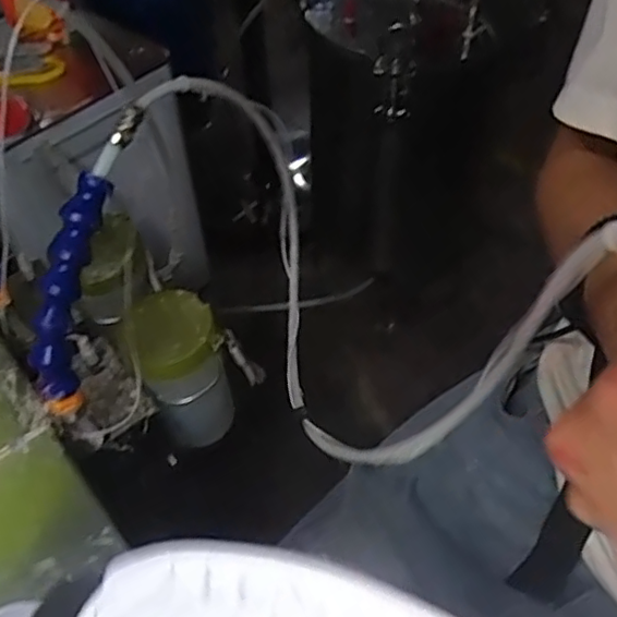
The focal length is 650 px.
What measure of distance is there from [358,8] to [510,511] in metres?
0.774

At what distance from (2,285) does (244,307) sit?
2.645 ft

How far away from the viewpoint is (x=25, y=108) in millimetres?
615

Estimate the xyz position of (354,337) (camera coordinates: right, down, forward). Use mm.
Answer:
(90, 56, 1277)

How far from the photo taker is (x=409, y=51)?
0.854 meters

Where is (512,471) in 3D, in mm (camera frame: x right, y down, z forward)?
(142, 113, 454)

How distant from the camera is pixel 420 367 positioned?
127.2 centimetres

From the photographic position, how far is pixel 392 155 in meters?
1.049

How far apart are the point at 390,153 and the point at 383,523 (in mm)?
702

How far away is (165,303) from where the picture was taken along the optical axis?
50.5 centimetres

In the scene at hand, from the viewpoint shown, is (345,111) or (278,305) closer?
(345,111)

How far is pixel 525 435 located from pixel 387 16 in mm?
728

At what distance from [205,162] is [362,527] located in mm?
1000

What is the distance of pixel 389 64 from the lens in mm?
848

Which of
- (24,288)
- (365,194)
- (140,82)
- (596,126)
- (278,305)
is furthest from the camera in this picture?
(278,305)

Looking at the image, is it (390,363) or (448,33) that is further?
(390,363)

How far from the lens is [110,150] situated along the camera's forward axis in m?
0.373

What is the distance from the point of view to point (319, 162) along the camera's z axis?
106.7 cm

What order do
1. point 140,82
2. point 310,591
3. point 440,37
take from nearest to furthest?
point 310,591 → point 140,82 → point 440,37

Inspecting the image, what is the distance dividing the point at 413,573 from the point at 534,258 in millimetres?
988

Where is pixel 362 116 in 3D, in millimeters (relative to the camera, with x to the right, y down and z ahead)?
(87, -312, 1060)

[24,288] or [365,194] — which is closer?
[24,288]

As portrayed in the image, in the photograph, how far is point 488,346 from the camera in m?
1.268
